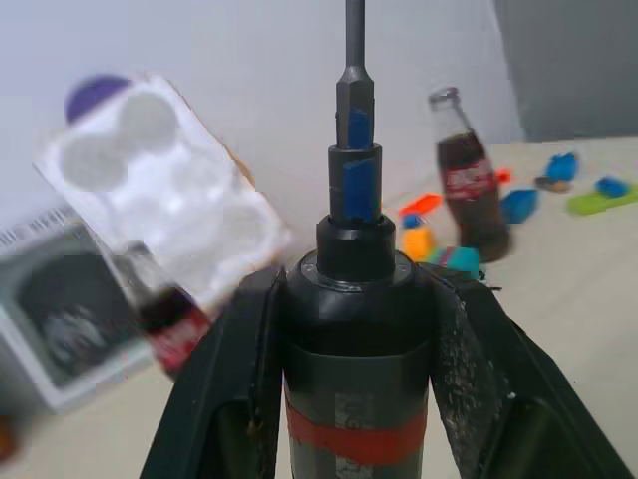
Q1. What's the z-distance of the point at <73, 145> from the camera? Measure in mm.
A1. It's 431 millimeters away.

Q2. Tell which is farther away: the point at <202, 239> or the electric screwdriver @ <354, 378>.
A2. The point at <202, 239> is the farther one.

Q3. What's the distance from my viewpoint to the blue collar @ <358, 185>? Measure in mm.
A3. 78 millimeters, roughly.

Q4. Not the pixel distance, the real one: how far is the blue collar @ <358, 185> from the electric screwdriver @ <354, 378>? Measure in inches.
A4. Around 1.5 inches, point to point.

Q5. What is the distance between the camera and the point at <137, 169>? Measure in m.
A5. Somewhere near 0.475 meters.

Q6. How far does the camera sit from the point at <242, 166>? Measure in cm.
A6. About 48.6 centimeters.

